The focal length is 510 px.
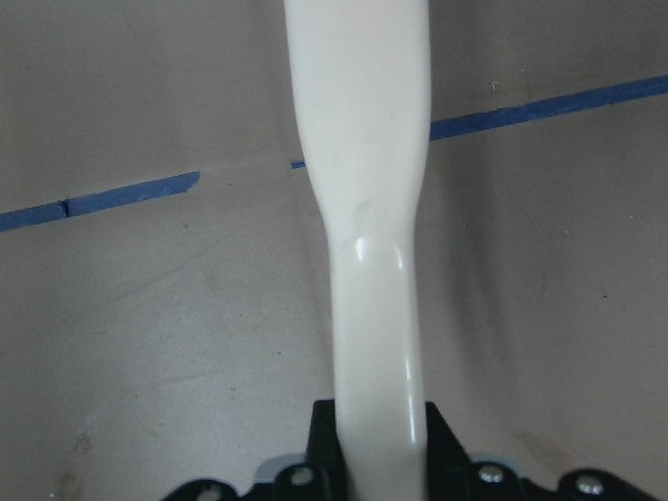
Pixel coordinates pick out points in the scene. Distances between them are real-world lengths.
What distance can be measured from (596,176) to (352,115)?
198mm

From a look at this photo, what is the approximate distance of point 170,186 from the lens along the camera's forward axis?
29.0 centimetres

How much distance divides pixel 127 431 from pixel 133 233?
111 mm

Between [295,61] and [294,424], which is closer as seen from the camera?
[295,61]

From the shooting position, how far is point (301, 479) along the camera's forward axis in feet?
0.365

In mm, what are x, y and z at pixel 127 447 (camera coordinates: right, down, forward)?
(-116, 111, 290)

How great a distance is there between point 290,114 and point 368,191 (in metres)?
0.160

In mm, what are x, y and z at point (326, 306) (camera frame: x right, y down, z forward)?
(-4, 31, 286)

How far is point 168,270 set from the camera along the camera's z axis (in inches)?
11.41

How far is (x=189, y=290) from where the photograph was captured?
289 millimetres

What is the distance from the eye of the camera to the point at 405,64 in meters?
0.142

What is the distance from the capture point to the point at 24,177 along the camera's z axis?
0.292 m

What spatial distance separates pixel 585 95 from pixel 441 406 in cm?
19.0

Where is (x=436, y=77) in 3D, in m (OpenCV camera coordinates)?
(0.057, -0.096, 0.285)

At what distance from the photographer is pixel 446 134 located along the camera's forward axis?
285 mm

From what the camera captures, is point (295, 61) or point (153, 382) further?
point (153, 382)

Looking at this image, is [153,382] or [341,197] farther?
[153,382]

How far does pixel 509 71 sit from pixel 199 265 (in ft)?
0.668

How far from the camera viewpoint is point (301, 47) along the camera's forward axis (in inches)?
5.65

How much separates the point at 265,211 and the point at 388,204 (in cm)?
15.5

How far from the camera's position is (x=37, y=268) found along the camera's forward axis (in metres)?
0.292
